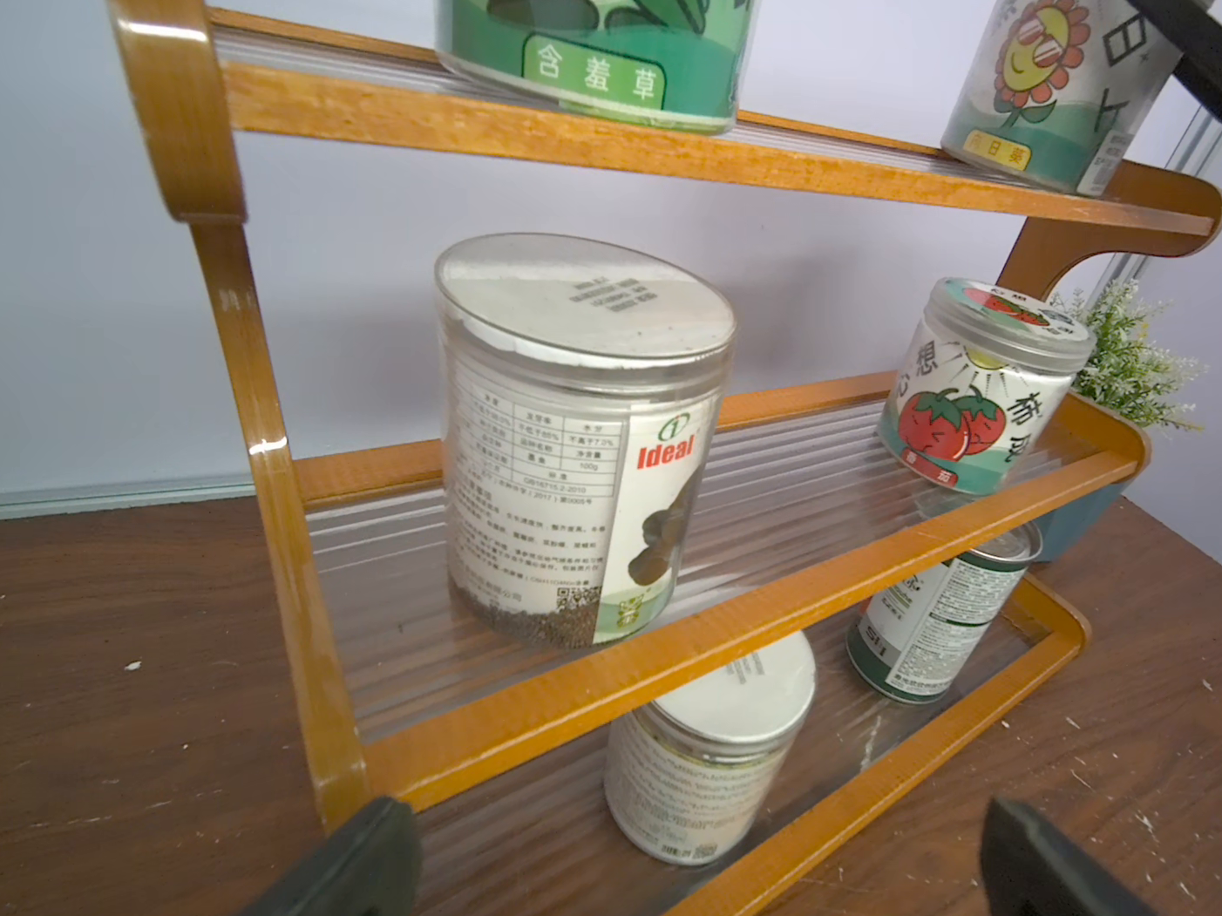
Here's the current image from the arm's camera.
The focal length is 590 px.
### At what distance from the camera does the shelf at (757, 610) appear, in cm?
22 cm

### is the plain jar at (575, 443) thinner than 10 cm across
yes

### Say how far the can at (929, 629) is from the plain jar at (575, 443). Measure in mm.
287 mm

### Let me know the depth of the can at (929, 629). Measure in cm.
36 cm

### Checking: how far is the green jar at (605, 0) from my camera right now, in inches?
5 in

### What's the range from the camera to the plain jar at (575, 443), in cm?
15 cm

